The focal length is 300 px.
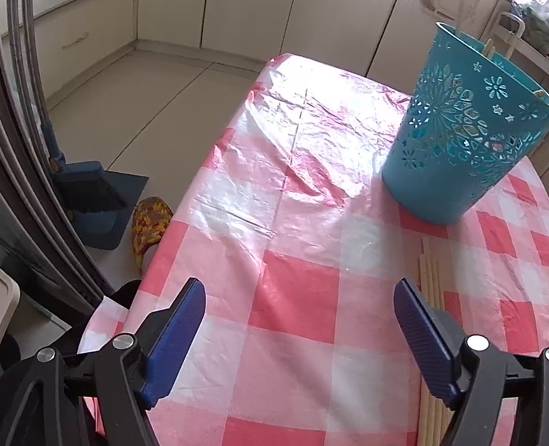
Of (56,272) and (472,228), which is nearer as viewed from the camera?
(472,228)

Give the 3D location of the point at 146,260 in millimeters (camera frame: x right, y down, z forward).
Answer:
(-251, 76, 540)

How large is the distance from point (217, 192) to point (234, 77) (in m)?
1.113

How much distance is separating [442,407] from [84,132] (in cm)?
111.0

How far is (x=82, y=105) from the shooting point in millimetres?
903

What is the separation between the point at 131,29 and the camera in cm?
106.7

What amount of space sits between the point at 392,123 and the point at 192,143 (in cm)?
68.4

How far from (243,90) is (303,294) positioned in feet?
3.599

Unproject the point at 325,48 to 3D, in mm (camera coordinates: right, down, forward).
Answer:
(195, -694, 1020)

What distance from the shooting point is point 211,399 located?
0.448ft

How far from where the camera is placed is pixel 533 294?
0.712 feet

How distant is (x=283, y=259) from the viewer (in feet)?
0.660

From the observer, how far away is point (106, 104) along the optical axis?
0.927 metres

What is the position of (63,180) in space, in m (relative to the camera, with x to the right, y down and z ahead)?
(-0.409, -0.072, 0.460)

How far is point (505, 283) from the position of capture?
22.2 centimetres

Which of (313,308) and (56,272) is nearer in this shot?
(313,308)

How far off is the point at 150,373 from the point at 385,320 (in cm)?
16.2

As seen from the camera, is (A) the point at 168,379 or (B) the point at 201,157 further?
(B) the point at 201,157

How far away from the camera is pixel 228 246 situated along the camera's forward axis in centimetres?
19.8

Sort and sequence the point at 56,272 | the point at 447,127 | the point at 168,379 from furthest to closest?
the point at 56,272
the point at 447,127
the point at 168,379

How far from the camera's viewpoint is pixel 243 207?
0.725 ft

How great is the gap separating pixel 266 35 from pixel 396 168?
1.076m

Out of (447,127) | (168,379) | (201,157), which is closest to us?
(168,379)
